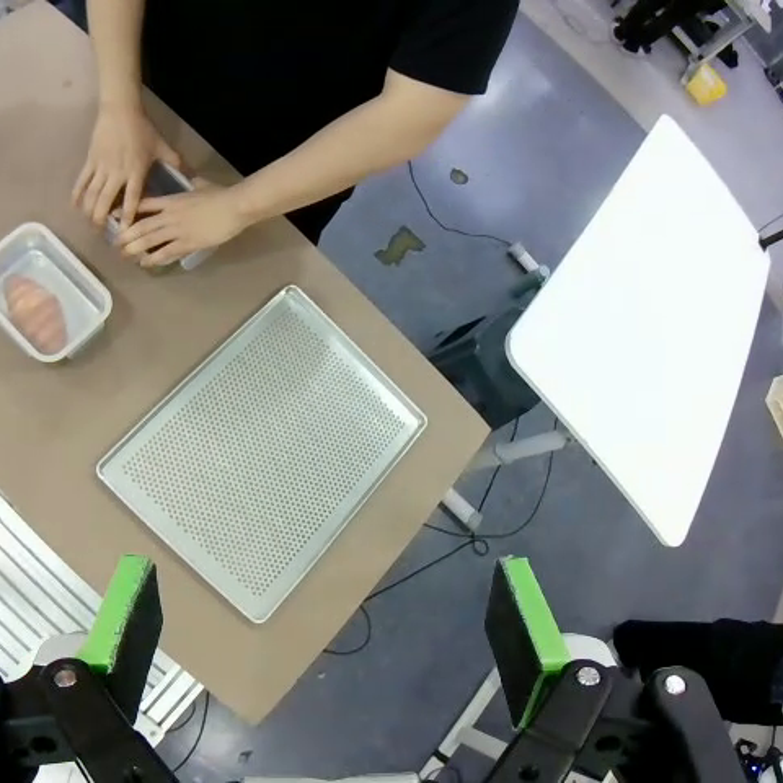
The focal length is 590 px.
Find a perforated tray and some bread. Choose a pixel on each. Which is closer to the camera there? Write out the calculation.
Perforated tray: pixel (255, 460), depth ≈ 82.1 cm
Bread: pixel (35, 309), depth ≈ 71.9 cm
Compare the depths: 71.9 < 82.1
Answer: bread
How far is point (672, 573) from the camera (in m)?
2.161
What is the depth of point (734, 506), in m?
2.404
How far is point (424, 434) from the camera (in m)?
0.917
